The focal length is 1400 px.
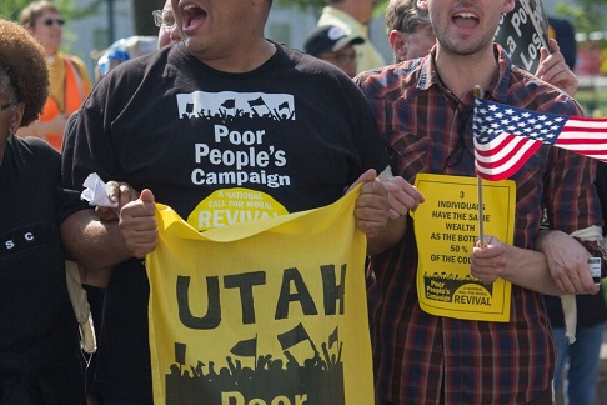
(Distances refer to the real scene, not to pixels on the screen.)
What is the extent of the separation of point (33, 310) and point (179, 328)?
1.47 feet

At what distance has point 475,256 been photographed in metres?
4.27

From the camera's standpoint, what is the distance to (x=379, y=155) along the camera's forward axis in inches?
170

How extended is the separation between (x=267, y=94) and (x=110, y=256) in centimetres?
67

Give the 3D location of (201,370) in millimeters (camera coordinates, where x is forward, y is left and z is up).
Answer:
(4076, 295, -487)

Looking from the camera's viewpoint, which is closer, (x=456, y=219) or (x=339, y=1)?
(x=456, y=219)

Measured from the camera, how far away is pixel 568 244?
429cm

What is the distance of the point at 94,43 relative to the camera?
2587 inches

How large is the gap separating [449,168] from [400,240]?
28cm

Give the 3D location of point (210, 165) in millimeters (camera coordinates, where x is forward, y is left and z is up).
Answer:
(4096, 272, 108)

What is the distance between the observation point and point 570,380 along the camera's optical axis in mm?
7325

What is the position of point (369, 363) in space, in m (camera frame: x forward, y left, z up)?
(4.27, -0.20, -0.49)

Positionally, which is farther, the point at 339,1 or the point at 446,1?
the point at 339,1

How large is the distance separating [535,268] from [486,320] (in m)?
0.24

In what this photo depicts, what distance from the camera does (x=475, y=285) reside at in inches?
173

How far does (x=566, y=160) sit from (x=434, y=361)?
2.54 feet

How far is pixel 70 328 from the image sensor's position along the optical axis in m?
4.31

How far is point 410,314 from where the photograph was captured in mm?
4452

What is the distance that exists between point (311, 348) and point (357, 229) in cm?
38

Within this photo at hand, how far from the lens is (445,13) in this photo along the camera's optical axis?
4.48 metres
